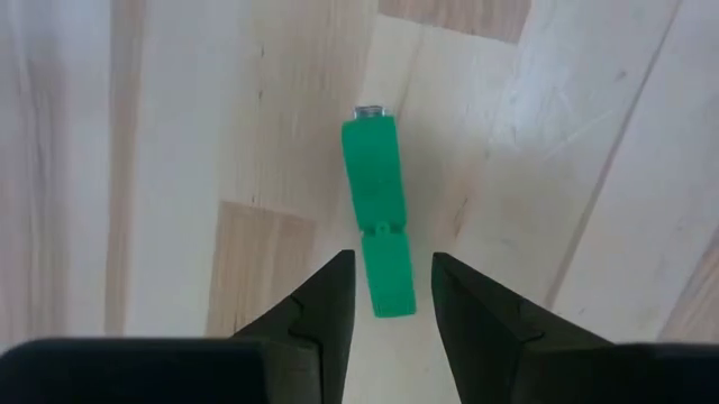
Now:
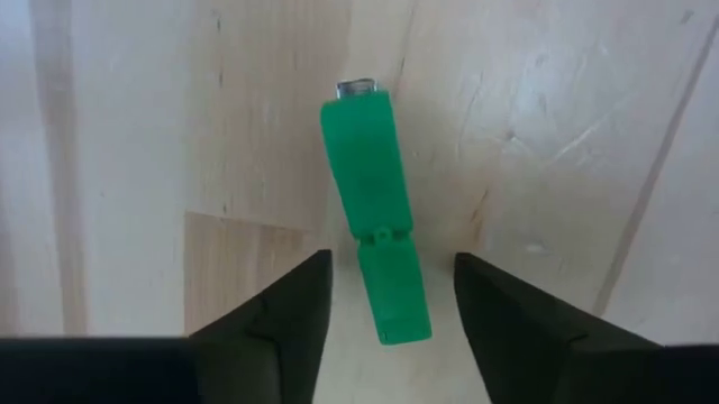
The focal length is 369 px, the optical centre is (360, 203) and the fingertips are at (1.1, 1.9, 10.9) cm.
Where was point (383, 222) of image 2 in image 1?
[383, 218]
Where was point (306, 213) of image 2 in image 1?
[319, 206]
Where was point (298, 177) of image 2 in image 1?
[316, 178]
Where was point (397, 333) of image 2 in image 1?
[388, 308]
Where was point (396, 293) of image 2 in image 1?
[389, 274]
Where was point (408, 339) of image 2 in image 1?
[397, 314]
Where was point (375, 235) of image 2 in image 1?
[376, 228]
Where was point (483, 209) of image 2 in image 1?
[463, 212]
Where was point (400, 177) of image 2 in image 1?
[399, 182]
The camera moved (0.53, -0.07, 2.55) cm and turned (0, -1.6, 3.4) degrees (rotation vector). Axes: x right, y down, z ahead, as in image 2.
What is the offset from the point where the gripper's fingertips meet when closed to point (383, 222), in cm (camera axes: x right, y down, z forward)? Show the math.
In image 1: (383, 218)
Lens distortion: small
With the camera's turn undone = (383, 218) rotated by (0, 1.6, -3.4) degrees = (394, 216)
Disparity in x = 394 − 383 = 11 px
Pixels from centre = 394 − 360 = 34 px
Depth = (focal length × move right − pixels from centre × move ahead) / disparity = (369 × 0.53 − 34 × 2.55) / 11 = (195.57 − 86.7) / 11 = 108.87 / 11 = 9.9 cm
Right of the camera = (x − centre x) × depth / focal length = (383 − 360) × 9.9 / 369 = 0.6 cm
Down from the camera = (y − centre y) × depth / focal length = (222 − 203) × 9.9 / 369 = 0.5 cm
Offset = (right, down, depth) − fingertips = (0.6, 0.5, 9.9) − (1.1, 1.9, 10.9) = (-0.5, -1.4, -1.0) cm
If I closed now, would that point be between the fingertips? maybe
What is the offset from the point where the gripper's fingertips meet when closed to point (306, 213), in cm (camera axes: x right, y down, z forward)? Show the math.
In image 1: (319, 206)
Lens distortion: small
With the camera's turn undone = (319, 206) rotated by (0, 1.6, -3.4) degrees = (330, 208)
Disparity in x = 330 − 306 = 24 px
Pixels from centre = 330 − 360 = -30 px
Depth = (focal length × move right − pixels from centre × move ahead) / disparity = (369 × 0.53 − (-30) × 2.55) / 24 = (195.57 − (-76.5)) / 24 = 272.07 / 24 = 11.3 cm
Right of the camera = (x − centre x) × depth / focal length = (306 − 360) × 11.3 / 369 = -1.7 cm
Down from the camera = (y − centre y) × depth / focal length = (213 − 203) × 11.3 / 369 = 0.3 cm
Offset = (right, down, depth) − fingertips = (-1.7, 0.3, 11.3) − (1.1, 1.9, 10.9) = (-2.8, -1.6, 0.4) cm
If I closed now, would that point be between the fingertips? maybe
